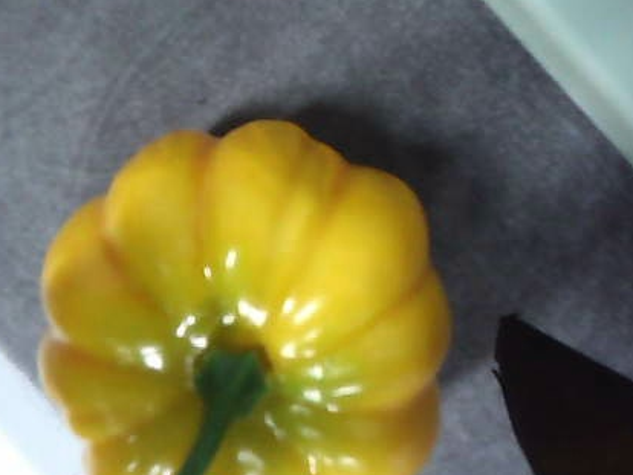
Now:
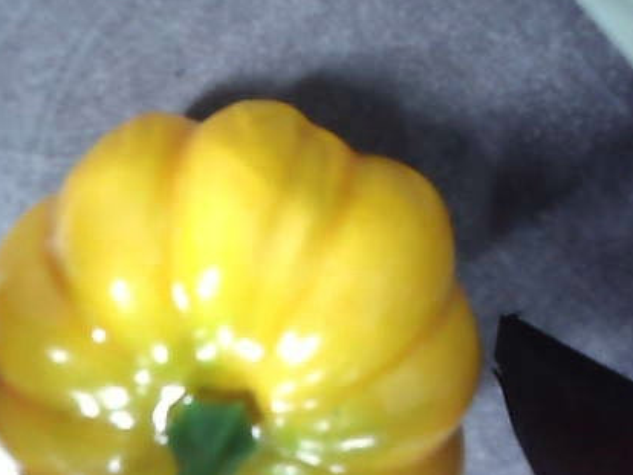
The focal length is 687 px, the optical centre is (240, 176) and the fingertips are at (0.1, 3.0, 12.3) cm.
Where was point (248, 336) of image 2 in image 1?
[261, 300]
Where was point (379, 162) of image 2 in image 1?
[366, 169]
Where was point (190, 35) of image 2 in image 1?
[212, 70]
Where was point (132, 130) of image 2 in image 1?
[167, 142]
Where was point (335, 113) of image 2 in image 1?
[335, 135]
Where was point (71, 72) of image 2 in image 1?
[111, 100]
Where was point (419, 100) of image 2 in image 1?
[403, 123]
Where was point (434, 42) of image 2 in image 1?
[414, 76]
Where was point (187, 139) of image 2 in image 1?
[212, 149]
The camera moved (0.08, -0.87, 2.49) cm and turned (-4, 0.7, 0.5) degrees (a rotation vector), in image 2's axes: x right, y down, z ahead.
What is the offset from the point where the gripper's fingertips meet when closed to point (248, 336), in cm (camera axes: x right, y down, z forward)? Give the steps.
Same point in image 1: (261, 300)
Lens distortion: small
With the camera's turn undone = (261, 300) rotated by (4, -0.7, -0.5) degrees = (253, 251)
Disparity in y = 251 - 336 = -85 px
Pixels from centre = 251 - 176 = 75 px
Depth = (focal length · move down - pixels from centre · move ahead) / disparity = (687 · (-0.87) - 75 · 2.49) / (-85) = (-597.69 - 186.75) / (-85) = -784.44 / (-85) = 9.2 cm
Right of the camera = (x - centre x) · depth / focal length = (248 - 240) · 9.2 / 687 = 0.1 cm
Down from the camera = (y - centre y) · depth / focal length = (336 - 176) · 9.2 / 687 = 2.1 cm
Offset = (right, down, depth) - fingertips = (0.1, 2.1, 9.2) - (0.1, 3.0, 12.3) = (0.0, -0.9, -3.1) cm
Would closing now pinch that exact spot? no
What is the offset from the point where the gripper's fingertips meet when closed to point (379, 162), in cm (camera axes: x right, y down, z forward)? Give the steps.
Same point in image 1: (366, 169)
Lens distortion: small
With the camera's turn undone = (366, 169) rotated by (4, -0.7, -0.5) degrees = (357, 120)
Disparity in y = 120 - 162 = -42 px
Pixels from centre = 120 - 176 = -56 px
Depth = (focal length · move down - pixels from centre · move ahead) / disparity = (687 · (-0.87) - (-56) · 2.49) / (-42) = (-597.69 - (-139.44)) / (-42) = -458.25 / (-42) = 10.9 cm
Right of the camera = (x - centre x) · depth / focal length = (379 - 240) · 10.9 / 687 = 2.2 cm
Down from the camera = (y - centre y) · depth / focal length = (162 - 176) · 10.9 / 687 = -0.2 cm
Offset = (right, down, depth) - fingertips = (2.2, -0.2, 10.9) - (0.1, 3.0, 12.3) = (2.1, -3.2, -1.4) cm
Would closing now pinch that exact spot? no
